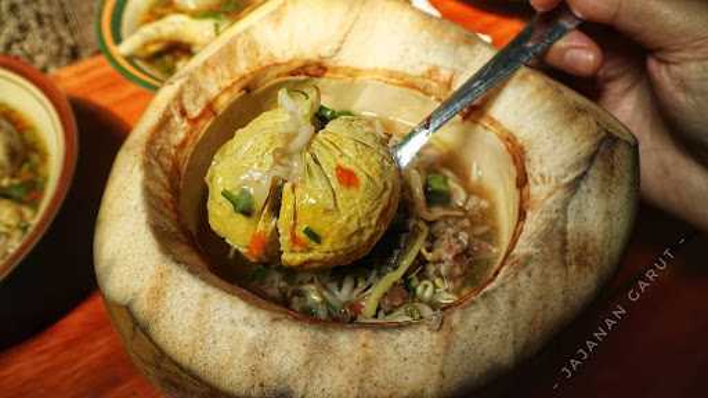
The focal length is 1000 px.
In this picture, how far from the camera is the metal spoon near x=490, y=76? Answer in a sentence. The distance between the lens and the metal spoon near x=490, y=76 is 35.7 cm.
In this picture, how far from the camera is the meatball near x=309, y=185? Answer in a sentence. The distance between the lens and the meatball near x=309, y=185 is 33.1 cm.
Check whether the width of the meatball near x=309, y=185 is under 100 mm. Yes
